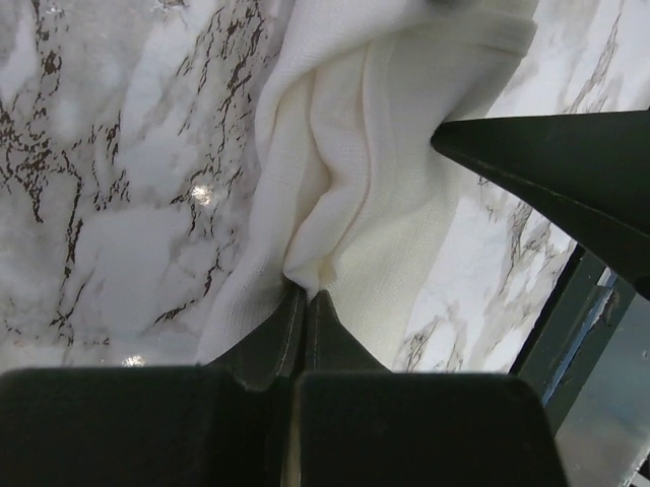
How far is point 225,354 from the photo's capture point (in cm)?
8.5

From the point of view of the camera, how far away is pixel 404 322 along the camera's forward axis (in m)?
0.167

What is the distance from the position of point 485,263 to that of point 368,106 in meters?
0.135

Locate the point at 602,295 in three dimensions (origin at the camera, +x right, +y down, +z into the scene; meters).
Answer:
(0.223, 0.039, 0.320)

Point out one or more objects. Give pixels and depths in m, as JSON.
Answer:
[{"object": "napkin", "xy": [376, 172], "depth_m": 0.123}]

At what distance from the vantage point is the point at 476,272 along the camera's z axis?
0.708 ft

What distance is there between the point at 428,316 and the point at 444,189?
82 mm

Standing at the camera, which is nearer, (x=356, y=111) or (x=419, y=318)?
(x=356, y=111)

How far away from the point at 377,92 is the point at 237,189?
5.2cm

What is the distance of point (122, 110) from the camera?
10.4 cm

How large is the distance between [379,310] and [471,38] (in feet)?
0.330

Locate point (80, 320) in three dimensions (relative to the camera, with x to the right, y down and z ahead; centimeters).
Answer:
(-7.3, 2.1, 11.6)

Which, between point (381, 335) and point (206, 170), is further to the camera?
point (381, 335)

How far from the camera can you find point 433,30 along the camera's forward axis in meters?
0.118

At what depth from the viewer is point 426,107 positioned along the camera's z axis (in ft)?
0.416

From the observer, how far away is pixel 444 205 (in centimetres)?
15.0

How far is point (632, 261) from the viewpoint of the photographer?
0.273ft

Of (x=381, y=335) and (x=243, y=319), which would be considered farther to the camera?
(x=381, y=335)
